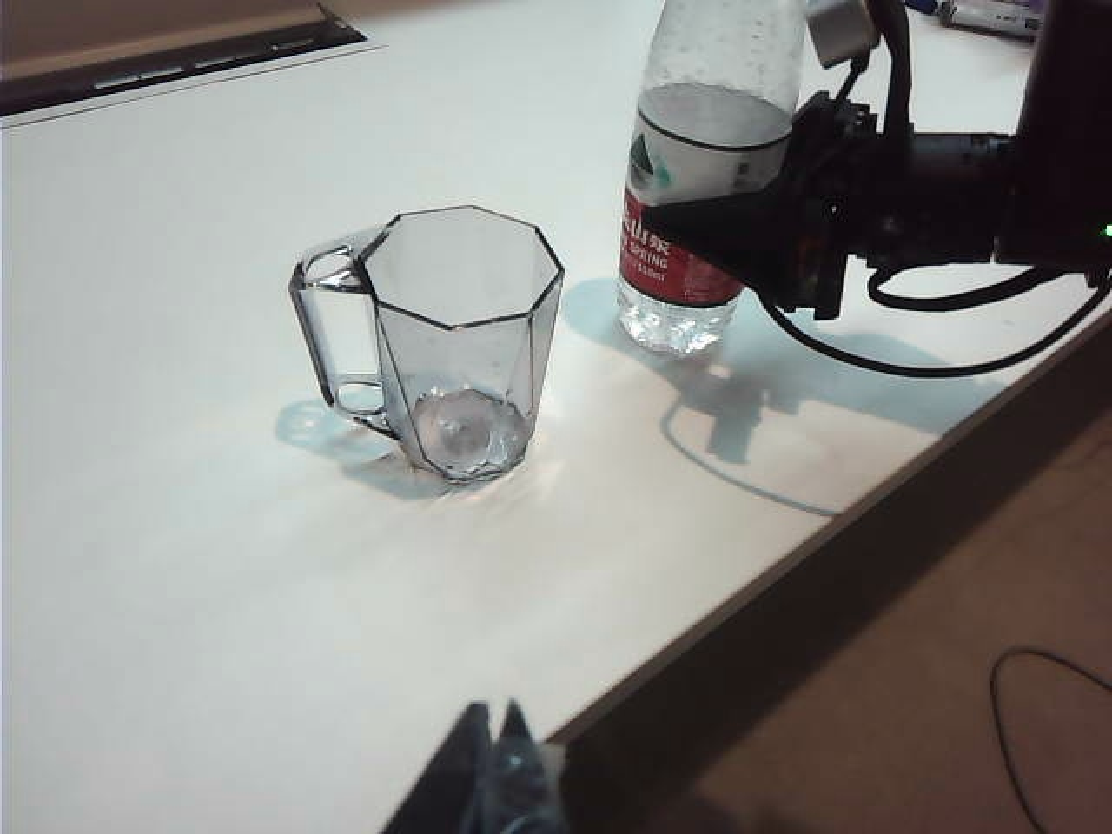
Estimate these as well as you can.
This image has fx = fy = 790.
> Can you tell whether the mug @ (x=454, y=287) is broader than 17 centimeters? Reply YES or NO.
NO
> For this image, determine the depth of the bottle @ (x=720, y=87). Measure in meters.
0.33 meters
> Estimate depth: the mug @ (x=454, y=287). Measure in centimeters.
35 centimeters
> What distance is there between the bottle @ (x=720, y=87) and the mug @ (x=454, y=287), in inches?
6 inches
